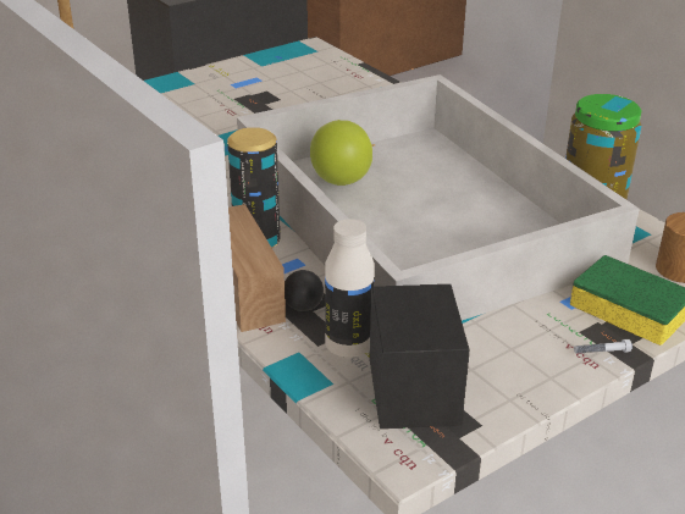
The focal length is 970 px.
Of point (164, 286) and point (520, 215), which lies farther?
point (520, 215)

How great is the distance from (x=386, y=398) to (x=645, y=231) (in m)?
0.464

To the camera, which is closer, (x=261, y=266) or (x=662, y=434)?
(x=261, y=266)

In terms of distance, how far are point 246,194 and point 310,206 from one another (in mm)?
73

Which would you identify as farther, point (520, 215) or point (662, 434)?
point (662, 434)

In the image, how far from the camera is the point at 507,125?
1.209 metres

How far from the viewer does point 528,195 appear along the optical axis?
1.200m

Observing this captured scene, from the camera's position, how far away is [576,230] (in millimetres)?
1013

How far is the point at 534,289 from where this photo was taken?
103.0cm

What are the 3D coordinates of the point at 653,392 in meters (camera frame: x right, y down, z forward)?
(0.668, 0.291, 2.087)

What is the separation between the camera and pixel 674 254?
104.6cm

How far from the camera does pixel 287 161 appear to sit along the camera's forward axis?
1.125 metres

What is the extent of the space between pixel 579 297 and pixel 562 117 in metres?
1.733

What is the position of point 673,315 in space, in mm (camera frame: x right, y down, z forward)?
(325, 58, 958)

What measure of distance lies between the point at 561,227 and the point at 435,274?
0.515 feet

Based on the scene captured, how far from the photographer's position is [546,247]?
1004 millimetres

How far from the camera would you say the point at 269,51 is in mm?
1599
